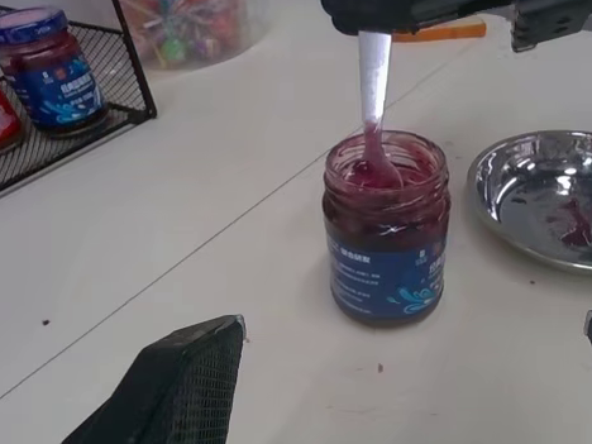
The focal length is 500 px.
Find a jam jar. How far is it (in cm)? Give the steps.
Position in the image: (385, 228)
Opposite edges: (386, 132), (386, 324)
Size in the image = 324 - 132 = 192 px
Physical size ≈ 9.0 cm
Depth = focal length * physical size / size in the image = 500 * 9.0 / 192 = 23.4 cm
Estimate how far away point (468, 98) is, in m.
0.438
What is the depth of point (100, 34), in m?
0.389
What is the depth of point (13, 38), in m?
0.344
